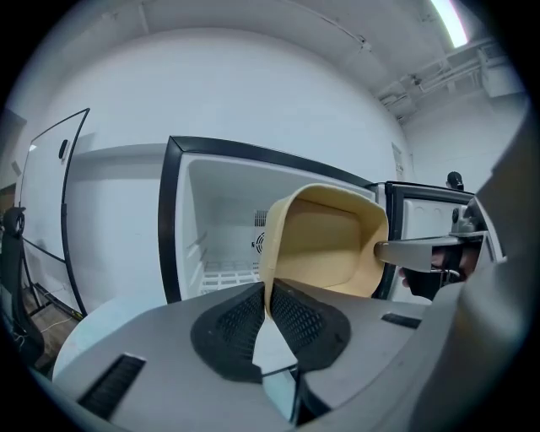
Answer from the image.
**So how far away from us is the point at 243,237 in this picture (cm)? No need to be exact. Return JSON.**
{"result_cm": 35}

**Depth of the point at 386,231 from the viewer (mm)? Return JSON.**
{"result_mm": 138}

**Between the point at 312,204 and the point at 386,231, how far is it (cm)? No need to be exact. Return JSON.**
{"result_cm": 12}

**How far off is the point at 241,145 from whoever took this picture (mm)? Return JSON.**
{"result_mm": 143}

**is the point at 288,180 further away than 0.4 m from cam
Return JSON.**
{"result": false}

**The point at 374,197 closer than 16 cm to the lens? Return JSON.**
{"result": false}

